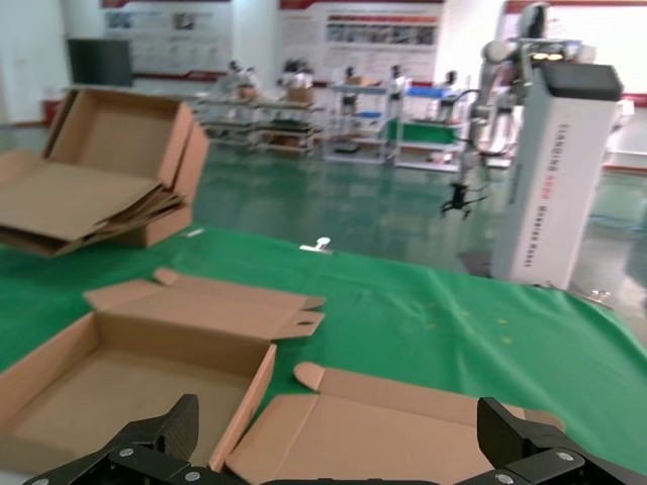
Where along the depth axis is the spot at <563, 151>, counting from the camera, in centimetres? 143.3 cm.
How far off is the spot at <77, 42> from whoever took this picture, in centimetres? 582.9 cm.
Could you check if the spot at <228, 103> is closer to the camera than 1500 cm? Yes.
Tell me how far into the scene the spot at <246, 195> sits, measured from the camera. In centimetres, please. 390.3 cm.
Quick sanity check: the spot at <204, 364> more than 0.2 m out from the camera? Yes.
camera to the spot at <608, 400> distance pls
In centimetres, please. 49.4 cm.
